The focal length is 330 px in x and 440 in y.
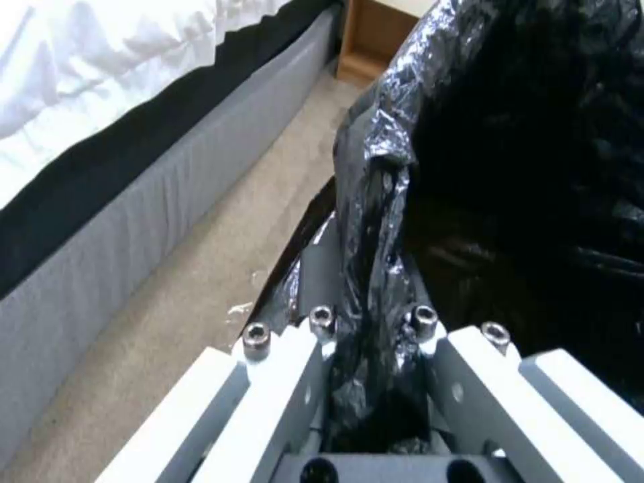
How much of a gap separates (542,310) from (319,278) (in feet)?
0.584

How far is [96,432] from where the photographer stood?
1.584 ft

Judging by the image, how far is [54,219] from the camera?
397 mm

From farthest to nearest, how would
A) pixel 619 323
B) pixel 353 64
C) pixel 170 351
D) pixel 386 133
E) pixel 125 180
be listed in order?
pixel 353 64 → pixel 170 351 → pixel 125 180 → pixel 619 323 → pixel 386 133

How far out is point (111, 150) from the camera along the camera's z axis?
0.449m

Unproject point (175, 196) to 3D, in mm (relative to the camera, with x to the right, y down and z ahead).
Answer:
(-283, -64, 634)

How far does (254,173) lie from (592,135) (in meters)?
0.824

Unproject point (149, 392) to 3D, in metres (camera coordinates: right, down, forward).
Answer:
(-0.280, 0.186, 0.533)

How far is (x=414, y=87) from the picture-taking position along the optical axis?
0.125 metres

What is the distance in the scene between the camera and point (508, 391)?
7.1 cm

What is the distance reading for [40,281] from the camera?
40.2 cm

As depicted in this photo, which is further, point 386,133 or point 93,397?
point 93,397

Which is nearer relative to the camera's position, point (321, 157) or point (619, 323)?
point (619, 323)

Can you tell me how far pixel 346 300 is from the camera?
10.3cm

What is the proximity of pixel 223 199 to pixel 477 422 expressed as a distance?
31.88 inches

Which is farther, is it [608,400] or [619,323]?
[619,323]

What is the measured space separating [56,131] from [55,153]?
1.7 cm

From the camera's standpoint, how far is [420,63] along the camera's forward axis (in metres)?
0.128

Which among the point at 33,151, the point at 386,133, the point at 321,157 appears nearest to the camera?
the point at 386,133

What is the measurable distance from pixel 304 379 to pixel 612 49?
0.179m

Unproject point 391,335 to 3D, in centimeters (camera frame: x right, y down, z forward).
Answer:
(2.0, 2.1, 9.5)

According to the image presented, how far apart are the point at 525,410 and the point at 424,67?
99 mm

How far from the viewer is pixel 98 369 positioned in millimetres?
533
